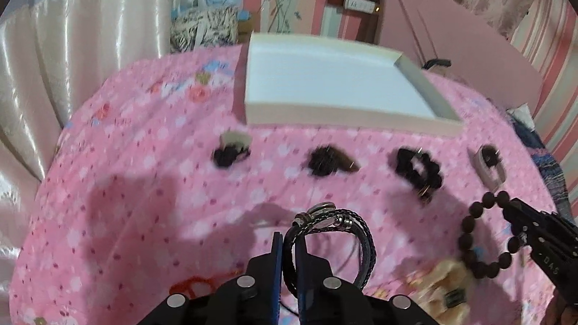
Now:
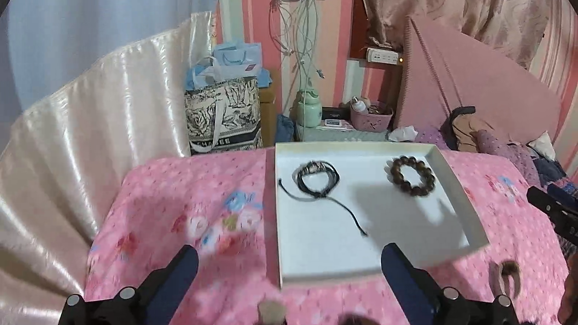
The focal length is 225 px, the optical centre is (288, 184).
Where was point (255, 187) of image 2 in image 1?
[229, 59]
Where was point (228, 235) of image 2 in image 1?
[200, 86]
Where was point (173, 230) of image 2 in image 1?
[147, 92]
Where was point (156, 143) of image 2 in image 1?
[139, 50]
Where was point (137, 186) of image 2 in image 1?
[118, 77]
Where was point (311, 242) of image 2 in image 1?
[279, 94]
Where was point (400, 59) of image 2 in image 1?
[376, 8]
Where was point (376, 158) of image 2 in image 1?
[347, 56]
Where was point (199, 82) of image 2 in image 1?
[183, 14]
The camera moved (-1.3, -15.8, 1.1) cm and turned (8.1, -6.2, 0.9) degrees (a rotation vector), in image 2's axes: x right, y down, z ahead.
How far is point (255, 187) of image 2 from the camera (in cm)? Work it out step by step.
Match in image 1: (229, 59)
Lens distortion: too large to triangulate
Depth ≈ 33.9 cm
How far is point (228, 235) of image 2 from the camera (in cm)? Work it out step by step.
Match in image 1: (200, 86)
Lens distortion: too large to triangulate
Depth ≈ 28.5 cm
